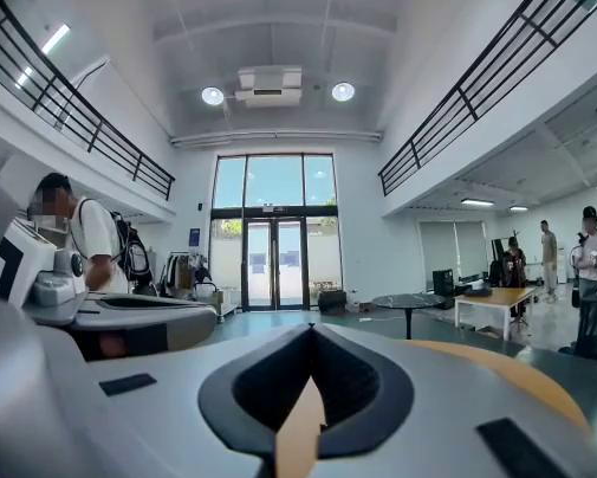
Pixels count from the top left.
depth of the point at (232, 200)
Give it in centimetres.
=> Its depth is about 455.6cm.
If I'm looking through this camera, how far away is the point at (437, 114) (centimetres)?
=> About 209.9cm from the camera.
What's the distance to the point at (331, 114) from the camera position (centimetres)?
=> I'd estimate 445.9cm.
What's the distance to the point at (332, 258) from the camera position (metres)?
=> Roughly 4.382m.
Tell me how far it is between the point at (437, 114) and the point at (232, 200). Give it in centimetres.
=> About 485.5cm, straight-line.
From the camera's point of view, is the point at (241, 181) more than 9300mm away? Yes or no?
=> No.
